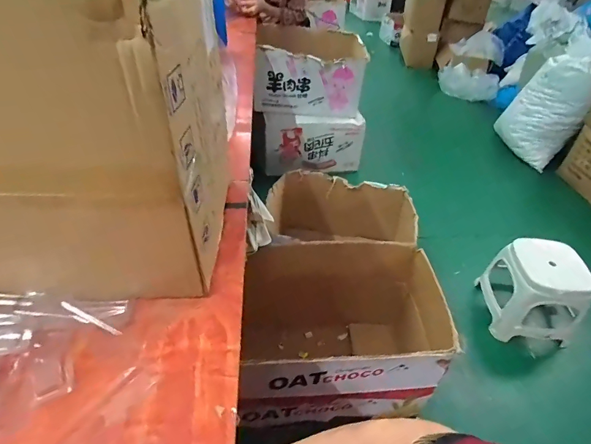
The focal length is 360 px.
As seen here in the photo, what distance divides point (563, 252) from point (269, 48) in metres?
1.47

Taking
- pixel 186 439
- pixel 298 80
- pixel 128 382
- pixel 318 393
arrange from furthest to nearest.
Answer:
pixel 298 80 → pixel 318 393 → pixel 128 382 → pixel 186 439

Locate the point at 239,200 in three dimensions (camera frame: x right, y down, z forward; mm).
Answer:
(-109, -44, 746)

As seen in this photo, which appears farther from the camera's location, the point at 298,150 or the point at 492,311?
the point at 298,150

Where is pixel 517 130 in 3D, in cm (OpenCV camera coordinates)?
(148.4, -60.9, 228.9)

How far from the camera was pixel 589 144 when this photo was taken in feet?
6.27

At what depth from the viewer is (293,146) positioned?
73.66 inches

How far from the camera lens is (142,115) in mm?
355

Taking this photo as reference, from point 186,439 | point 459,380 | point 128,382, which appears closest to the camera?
point 186,439

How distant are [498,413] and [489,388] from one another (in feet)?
0.24

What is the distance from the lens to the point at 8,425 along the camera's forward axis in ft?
1.38

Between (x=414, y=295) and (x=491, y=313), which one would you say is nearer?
(x=414, y=295)

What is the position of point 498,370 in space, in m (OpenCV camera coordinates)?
(0.703, 0.512, 1.193)

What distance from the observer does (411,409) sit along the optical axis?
976 millimetres

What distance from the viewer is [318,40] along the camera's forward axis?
2000 millimetres

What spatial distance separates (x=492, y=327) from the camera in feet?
4.22

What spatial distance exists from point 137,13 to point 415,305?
3.264ft

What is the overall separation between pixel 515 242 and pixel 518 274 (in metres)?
0.14

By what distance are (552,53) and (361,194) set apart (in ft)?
5.86

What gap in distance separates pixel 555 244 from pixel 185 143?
1359mm

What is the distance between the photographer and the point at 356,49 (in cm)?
194.4

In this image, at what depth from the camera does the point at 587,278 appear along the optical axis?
3.739ft
